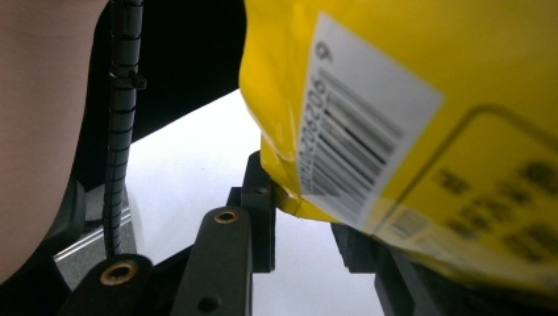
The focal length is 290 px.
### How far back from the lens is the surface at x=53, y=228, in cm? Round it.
22 cm

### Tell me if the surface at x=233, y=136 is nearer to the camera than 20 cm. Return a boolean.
False

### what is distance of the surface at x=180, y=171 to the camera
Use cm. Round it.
31 cm

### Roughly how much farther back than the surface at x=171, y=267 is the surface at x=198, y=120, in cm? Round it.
30 cm

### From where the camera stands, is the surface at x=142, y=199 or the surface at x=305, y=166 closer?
The surface at x=305, y=166

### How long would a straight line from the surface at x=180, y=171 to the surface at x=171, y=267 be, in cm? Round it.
26 cm

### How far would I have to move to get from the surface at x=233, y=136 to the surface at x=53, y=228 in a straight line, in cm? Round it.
18 cm

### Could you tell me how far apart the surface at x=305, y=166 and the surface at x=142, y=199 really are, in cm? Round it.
27 cm

